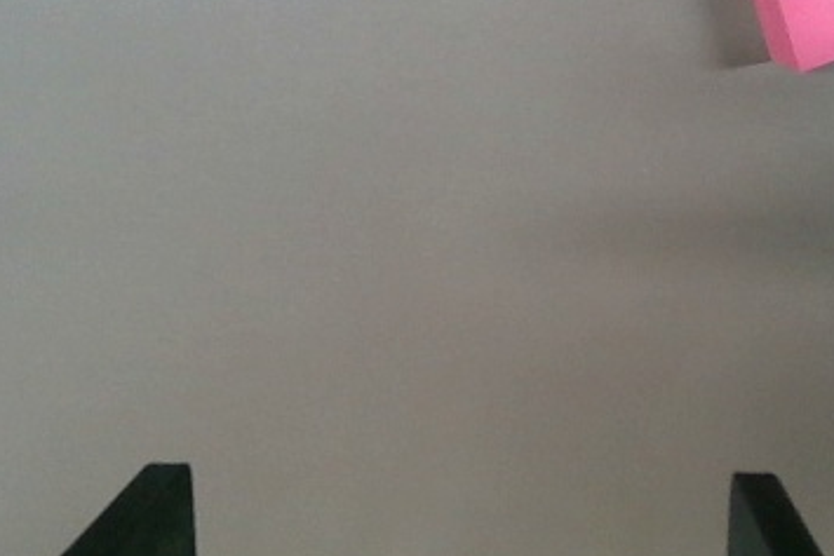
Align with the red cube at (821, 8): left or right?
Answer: right
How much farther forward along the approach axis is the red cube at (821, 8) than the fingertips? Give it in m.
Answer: 0.366
